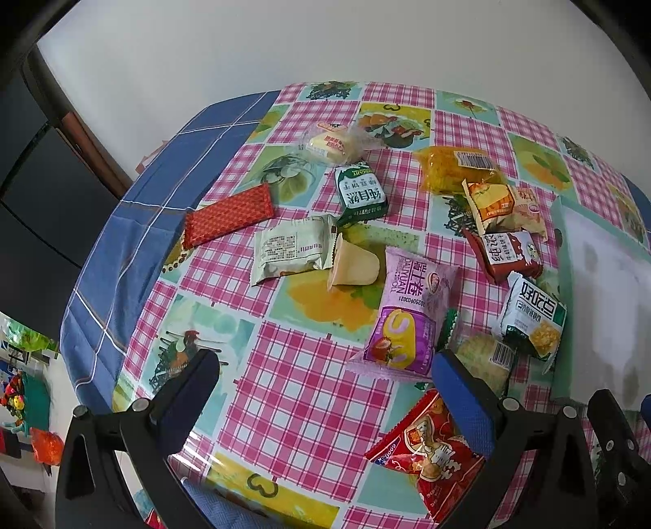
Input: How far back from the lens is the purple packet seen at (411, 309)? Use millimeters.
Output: Roughly 161 mm from the viewpoint.
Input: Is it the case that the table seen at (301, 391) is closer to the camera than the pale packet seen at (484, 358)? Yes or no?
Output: no
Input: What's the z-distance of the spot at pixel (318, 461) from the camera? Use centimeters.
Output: I'd say 15.1 cm.
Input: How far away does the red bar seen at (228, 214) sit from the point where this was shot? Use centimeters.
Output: Somewhere near 27.1 cm.
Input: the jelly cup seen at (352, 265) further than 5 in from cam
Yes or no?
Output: yes
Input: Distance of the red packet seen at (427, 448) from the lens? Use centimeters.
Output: 11.9 cm, roughly.
